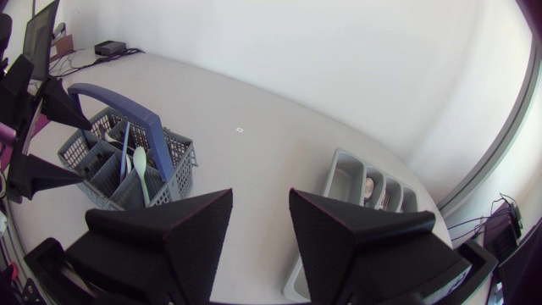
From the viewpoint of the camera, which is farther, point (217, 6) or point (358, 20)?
point (217, 6)

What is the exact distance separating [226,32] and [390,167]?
76.7 centimetres

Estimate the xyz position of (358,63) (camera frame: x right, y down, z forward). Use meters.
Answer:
(0.315, -0.261, 0.543)

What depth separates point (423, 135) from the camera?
1.854 ft

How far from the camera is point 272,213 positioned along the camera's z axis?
35.2cm

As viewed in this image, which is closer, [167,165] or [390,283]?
[390,283]

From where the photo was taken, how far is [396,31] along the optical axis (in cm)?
42.3

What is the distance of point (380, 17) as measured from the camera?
16.60 inches

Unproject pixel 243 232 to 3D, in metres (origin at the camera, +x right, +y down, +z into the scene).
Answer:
(-0.035, 0.157, 0.311)

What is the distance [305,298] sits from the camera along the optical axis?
213 millimetres

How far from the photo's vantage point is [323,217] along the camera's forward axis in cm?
7.7

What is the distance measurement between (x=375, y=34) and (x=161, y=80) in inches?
29.87

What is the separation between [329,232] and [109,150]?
33.4 centimetres

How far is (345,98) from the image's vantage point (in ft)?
2.064

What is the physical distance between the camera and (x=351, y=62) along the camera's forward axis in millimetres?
550

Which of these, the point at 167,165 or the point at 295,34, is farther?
the point at 295,34

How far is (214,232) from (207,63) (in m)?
0.782

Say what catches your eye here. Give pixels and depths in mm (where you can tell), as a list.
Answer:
- organizer (343,174): 467 mm
- basket (92,158)
